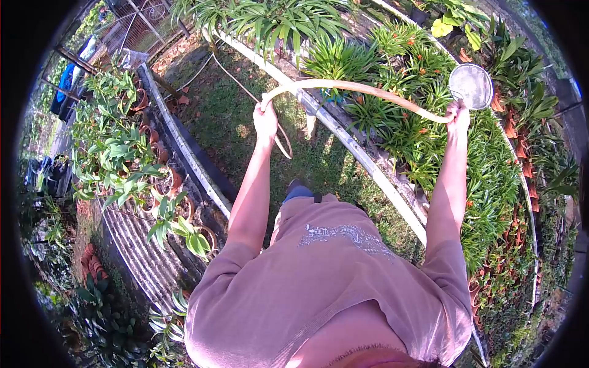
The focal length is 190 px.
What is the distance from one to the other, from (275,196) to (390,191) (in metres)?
0.89

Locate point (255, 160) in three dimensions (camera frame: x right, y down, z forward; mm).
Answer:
(-120, -67, 441)

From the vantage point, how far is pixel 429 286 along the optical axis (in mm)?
214

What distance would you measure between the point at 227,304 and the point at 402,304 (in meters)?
0.21

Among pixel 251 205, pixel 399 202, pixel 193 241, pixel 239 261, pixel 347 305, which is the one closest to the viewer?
pixel 347 305

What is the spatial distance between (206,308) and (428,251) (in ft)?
1.38

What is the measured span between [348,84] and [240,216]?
34.3 cm

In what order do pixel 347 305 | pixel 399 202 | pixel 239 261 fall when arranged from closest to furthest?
pixel 347 305 → pixel 239 261 → pixel 399 202

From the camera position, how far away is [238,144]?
145.0cm

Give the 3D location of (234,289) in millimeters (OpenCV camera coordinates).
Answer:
(-90, 129, 204)

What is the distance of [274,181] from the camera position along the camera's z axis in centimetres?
144.8

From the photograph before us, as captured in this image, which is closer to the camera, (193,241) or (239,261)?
(239,261)

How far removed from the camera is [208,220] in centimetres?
83.5

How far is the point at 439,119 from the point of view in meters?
0.34

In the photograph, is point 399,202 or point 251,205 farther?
point 399,202

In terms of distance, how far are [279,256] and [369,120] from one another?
63.7 centimetres

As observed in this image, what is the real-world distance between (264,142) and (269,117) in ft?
0.23

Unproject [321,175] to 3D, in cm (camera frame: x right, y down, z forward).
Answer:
(12.3, -10.1, 146.8)

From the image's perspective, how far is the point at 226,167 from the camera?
57.40 inches

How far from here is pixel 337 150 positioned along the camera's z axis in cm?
150.2

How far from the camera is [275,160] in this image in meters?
1.45

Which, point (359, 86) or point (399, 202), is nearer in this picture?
point (359, 86)

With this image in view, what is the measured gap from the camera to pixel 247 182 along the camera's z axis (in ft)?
1.41
